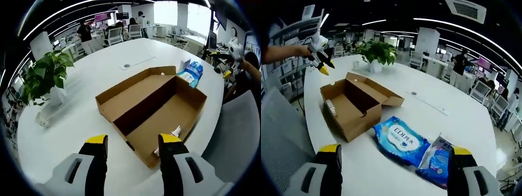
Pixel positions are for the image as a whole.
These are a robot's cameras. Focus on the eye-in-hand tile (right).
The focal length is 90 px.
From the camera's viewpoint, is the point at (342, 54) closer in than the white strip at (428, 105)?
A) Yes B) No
B)
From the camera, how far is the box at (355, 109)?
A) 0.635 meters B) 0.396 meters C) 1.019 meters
B)
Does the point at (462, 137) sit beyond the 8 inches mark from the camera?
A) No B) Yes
B)
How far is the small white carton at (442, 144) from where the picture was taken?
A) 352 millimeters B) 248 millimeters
B)
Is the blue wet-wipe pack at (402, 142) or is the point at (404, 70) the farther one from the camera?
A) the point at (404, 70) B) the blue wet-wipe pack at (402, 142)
A)
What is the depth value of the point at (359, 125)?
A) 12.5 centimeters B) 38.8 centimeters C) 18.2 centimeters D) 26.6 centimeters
D)
